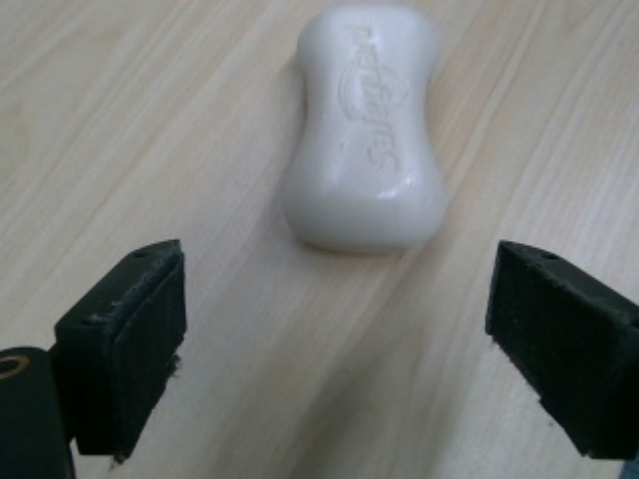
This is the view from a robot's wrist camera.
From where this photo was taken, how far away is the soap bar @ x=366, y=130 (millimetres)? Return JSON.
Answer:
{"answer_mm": 135}
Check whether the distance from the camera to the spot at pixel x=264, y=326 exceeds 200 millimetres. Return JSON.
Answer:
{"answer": false}
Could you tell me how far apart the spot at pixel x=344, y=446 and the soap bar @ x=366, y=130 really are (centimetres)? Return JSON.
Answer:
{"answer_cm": 9.8}
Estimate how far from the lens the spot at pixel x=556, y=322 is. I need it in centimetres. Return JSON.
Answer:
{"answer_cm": 8.0}
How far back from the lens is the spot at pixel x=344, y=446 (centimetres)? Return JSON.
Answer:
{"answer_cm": 13.5}
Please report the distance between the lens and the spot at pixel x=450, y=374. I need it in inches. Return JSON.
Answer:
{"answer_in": 5.5}
